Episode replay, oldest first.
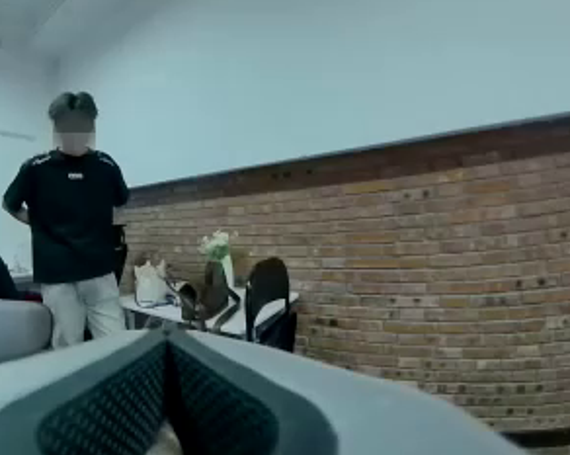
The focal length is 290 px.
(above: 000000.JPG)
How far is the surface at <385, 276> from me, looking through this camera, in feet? 4.7
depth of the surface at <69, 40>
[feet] 6.6
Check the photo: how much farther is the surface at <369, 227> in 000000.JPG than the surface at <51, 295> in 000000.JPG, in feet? 1.4
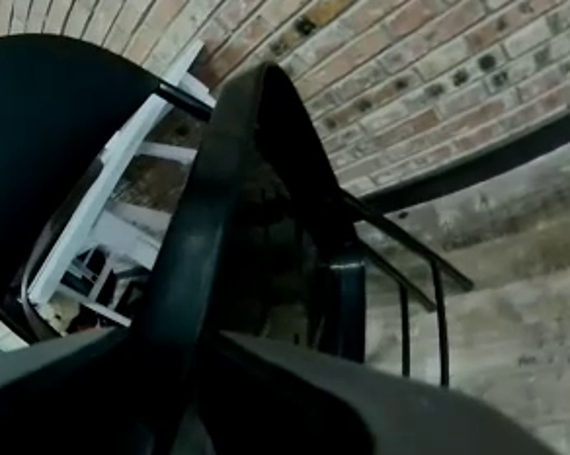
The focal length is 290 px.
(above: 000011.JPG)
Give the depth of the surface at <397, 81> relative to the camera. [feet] 2.0
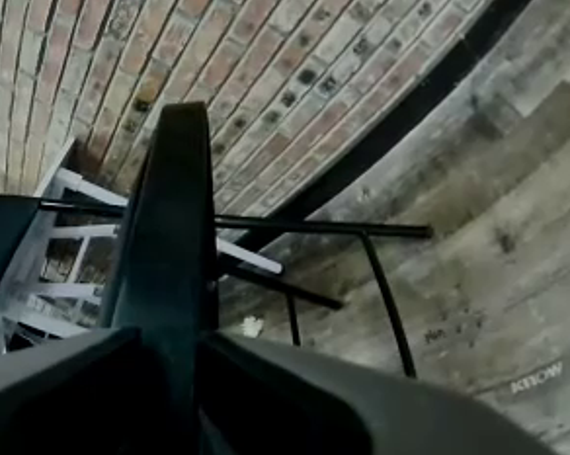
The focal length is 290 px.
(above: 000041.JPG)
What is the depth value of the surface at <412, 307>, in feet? 2.1
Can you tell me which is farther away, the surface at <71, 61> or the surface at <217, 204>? surface at <217, 204>
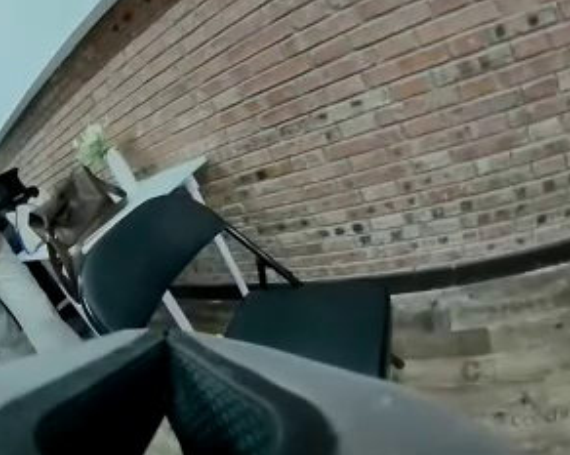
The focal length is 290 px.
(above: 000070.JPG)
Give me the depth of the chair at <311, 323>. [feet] 2.3
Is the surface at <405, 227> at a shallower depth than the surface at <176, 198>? Nope
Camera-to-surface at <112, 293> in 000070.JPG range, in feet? 1.6
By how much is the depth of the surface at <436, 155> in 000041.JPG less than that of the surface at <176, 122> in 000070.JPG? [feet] 1.1
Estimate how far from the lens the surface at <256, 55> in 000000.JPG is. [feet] 4.8
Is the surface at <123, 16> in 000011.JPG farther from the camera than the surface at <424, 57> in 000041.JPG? Nope
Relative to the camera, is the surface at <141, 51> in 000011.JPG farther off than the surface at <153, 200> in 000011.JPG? Nope
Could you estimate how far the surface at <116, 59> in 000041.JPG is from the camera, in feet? 1.6
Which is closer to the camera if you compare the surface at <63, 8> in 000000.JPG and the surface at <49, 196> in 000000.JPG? surface at <49, 196> in 000000.JPG
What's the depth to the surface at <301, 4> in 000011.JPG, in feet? 1.6
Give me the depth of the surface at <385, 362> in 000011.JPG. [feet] 2.4
